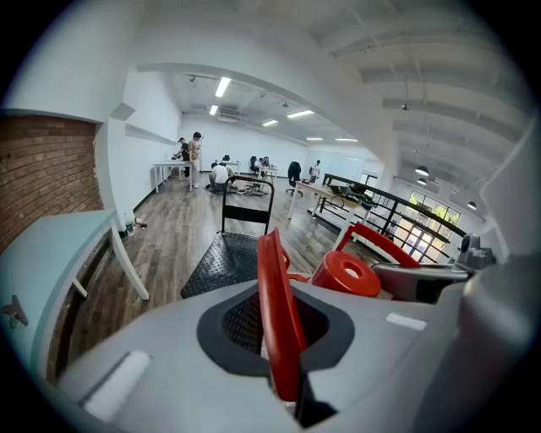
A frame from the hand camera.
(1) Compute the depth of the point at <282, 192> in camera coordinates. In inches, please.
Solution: 177.1 inches.
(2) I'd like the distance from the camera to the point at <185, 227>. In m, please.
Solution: 1.642 meters.
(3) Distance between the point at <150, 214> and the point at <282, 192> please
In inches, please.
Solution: 151.1 inches.
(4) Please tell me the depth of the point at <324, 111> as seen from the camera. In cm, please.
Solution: 178.6 centimeters.
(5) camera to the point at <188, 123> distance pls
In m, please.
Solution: 4.767 meters.
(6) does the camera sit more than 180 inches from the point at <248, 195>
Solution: No.
